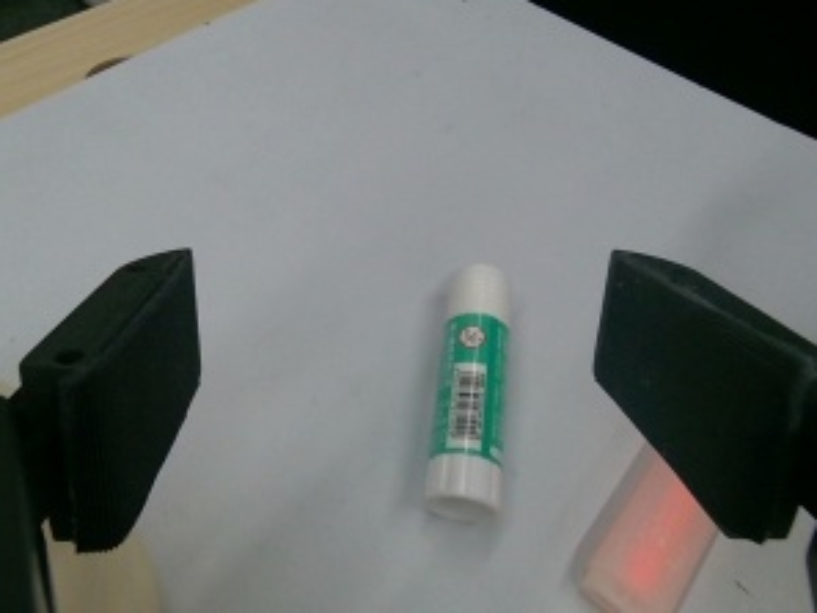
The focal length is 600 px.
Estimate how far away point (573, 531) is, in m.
0.206
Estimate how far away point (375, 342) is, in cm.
24.4
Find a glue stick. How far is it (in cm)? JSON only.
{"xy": [463, 482], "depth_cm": 18.8}
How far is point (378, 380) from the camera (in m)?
0.233
